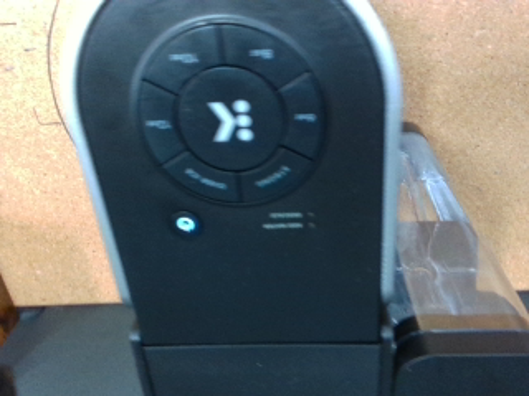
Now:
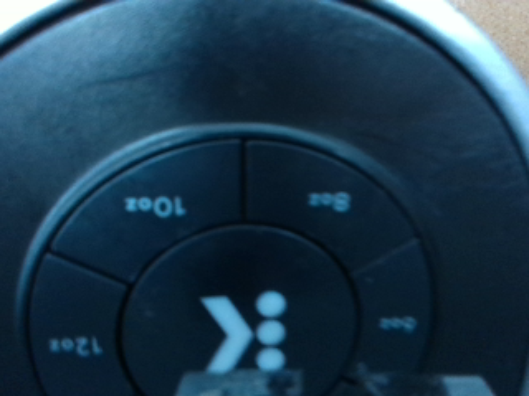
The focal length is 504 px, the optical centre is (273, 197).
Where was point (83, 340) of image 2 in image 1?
[160, 121]
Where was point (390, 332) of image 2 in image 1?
[302, 121]
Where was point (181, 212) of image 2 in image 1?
[196, 60]
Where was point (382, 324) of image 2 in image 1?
[297, 117]
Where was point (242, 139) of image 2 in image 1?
[218, 24]
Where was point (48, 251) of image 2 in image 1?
[141, 80]
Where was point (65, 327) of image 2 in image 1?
[151, 116]
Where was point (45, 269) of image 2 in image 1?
[140, 88]
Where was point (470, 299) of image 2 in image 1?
[342, 104]
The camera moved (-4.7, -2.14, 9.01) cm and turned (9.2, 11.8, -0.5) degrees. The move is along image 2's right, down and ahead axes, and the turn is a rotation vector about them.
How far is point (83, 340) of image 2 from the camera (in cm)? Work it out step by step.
Same point in image 1: (160, 121)
Lens distortion: small
Corrected for the turn = (160, 121) rotated by (-9.2, -11.8, 0.5) degrees = (46, 199)
Parallax in y = 199 - 340 = -141 px
Pixels from centre = 199 - 197 = 2 px
Depth = (focal length * move down - pixels from centre * move ahead) / parallax = (504 * (-2.14) - 2 * 9.01) / (-141) = (-1078.56 - 18.02) / (-141) = -1096.58 / (-141) = 7.8 cm
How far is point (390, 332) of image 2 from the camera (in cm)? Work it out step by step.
Same point in image 1: (302, 121)
Lens distortion: small
Corrected for the turn = (302, 121) rotated by (-9.2, -11.8, 0.5) degrees = (198, 202)
Parallax in x = 198 - 390 = -192 px
Pixels from centre = 198 - 273 = -75 px
Depth = (focal length * move right - pixels from centre * move ahead) / parallax = (504 * (-4.7) - (-75) * 9.01) / (-192) = (-2368.8 - (-675.75)) / (-192) = -1693.05 / (-192) = 8.8 cm
